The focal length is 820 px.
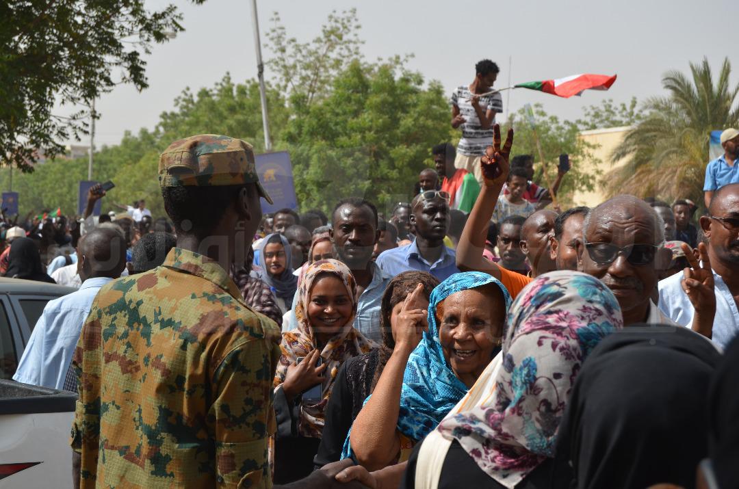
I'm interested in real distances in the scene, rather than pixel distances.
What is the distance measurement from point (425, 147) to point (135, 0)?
1542cm

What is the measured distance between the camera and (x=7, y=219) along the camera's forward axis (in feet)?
85.6

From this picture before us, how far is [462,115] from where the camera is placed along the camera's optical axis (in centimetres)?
1008

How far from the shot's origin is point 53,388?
14.9 feet

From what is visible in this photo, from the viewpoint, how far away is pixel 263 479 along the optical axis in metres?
2.33

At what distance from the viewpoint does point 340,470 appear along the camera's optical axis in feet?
9.47

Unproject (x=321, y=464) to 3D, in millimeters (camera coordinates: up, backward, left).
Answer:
(-929, -3463, 203)

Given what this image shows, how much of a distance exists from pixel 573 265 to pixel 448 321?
3.50ft

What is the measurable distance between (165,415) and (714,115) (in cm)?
2487

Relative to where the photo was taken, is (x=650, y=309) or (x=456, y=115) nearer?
(x=650, y=309)

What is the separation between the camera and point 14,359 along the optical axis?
5.36 m

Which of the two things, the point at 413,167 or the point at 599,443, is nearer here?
the point at 599,443

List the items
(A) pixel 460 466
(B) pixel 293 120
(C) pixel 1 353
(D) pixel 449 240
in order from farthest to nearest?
(B) pixel 293 120
(D) pixel 449 240
(C) pixel 1 353
(A) pixel 460 466

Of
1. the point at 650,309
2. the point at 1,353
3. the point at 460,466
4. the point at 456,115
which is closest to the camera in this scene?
the point at 460,466

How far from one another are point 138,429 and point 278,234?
15.7 feet

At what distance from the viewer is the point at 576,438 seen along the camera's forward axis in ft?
5.60

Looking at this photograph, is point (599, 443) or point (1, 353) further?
point (1, 353)

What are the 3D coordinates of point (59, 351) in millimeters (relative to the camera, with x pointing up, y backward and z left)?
(-609, -4688, 1771)

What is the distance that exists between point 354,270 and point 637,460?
400 cm

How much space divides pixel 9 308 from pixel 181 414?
3532mm

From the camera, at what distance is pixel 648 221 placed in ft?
10.7

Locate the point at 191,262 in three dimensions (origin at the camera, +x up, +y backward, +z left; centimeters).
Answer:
(-6, -246, 53)

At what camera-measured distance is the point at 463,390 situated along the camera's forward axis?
334 cm
